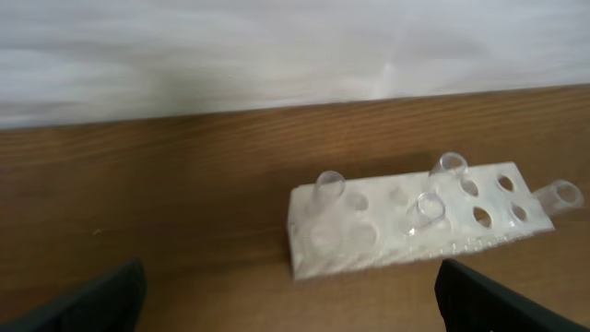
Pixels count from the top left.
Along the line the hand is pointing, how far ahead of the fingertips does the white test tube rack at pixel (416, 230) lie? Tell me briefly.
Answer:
Approximately 100mm.
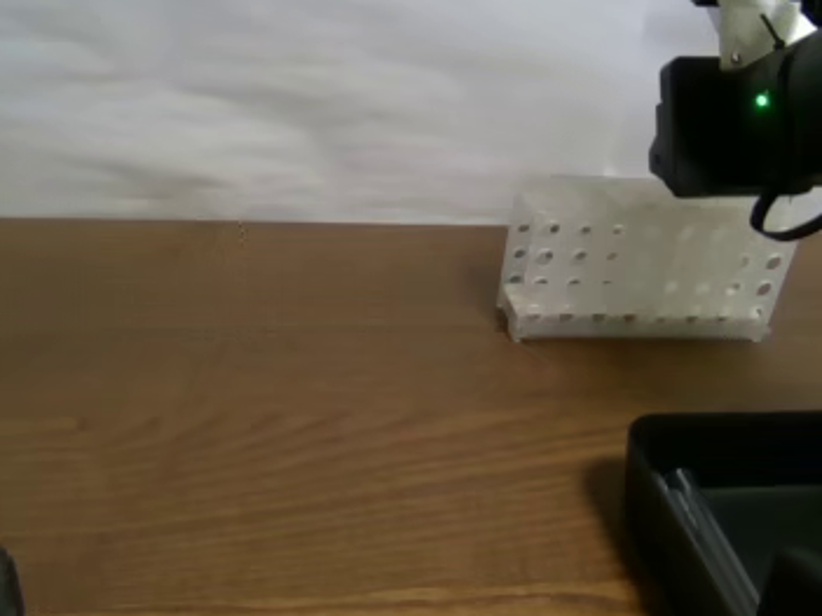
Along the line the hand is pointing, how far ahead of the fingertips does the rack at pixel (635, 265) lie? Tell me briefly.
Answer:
Approximately 372mm.
